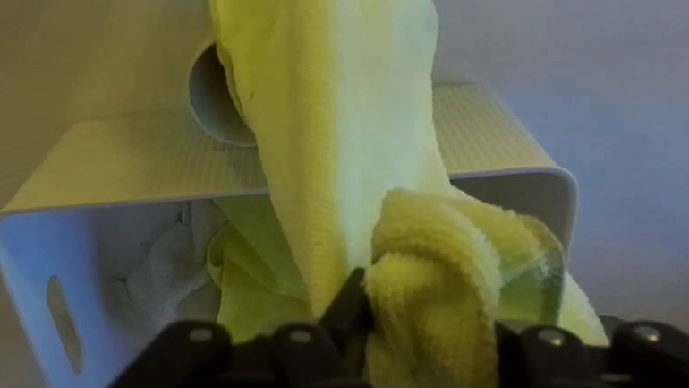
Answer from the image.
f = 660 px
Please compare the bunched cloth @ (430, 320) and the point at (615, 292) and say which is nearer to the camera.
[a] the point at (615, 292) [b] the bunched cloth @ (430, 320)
b
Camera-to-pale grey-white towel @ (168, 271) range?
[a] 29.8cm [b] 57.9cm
b
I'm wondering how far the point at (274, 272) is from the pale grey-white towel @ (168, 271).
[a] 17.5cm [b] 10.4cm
b
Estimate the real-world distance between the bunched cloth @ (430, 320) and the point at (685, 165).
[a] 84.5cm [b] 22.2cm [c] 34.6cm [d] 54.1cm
d
